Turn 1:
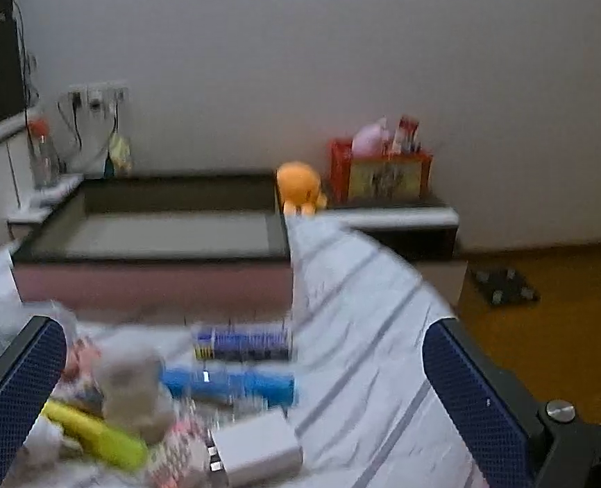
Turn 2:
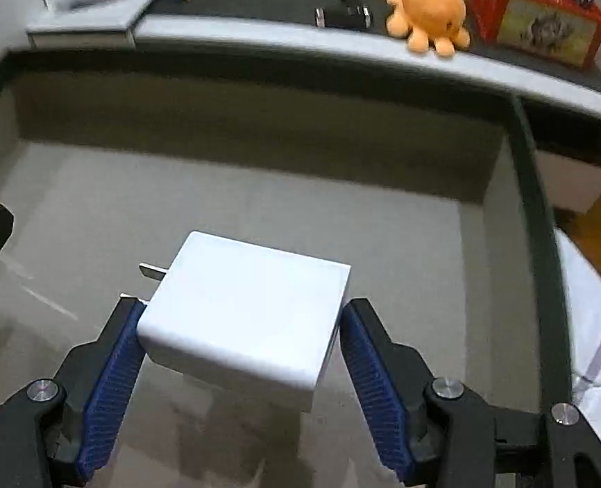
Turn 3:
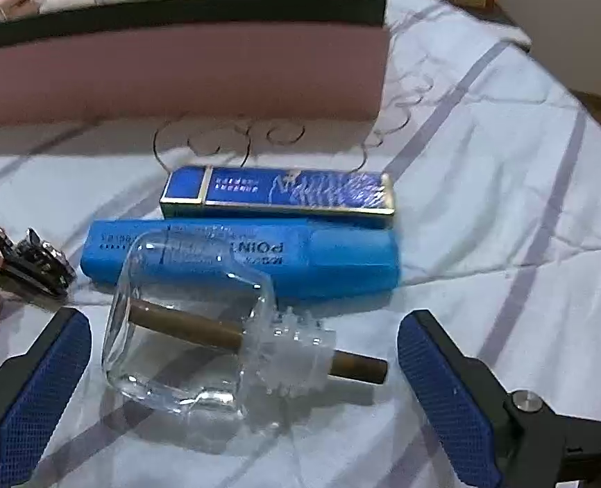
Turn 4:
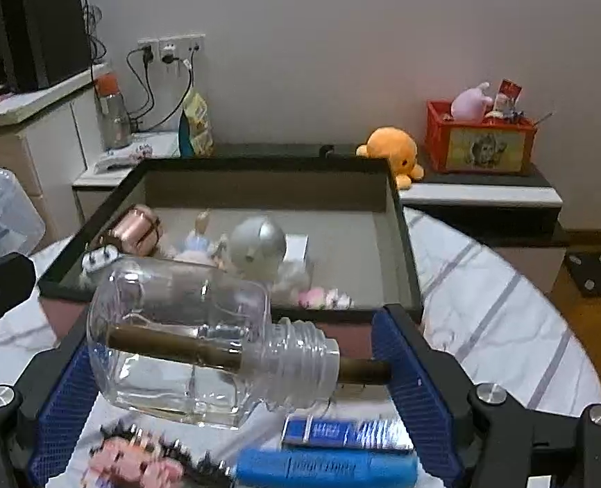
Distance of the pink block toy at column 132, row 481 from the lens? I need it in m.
0.2
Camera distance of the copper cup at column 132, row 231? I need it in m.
0.4
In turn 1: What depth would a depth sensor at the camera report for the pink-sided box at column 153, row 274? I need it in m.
0.4
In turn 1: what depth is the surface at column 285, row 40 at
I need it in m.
1.4
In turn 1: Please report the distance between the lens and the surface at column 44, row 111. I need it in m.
1.4
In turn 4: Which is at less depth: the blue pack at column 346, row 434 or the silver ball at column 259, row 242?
blue pack
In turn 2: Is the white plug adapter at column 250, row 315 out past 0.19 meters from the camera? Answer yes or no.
no
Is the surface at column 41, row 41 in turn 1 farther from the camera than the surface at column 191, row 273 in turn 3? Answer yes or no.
yes
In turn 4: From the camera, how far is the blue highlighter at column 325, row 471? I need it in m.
0.2
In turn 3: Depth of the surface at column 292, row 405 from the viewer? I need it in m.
0.1
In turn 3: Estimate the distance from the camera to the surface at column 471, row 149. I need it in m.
0.2
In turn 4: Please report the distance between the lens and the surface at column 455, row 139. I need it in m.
1.2
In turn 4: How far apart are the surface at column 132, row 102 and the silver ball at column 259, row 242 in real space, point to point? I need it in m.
1.3
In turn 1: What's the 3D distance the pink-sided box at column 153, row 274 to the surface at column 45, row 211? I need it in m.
1.1
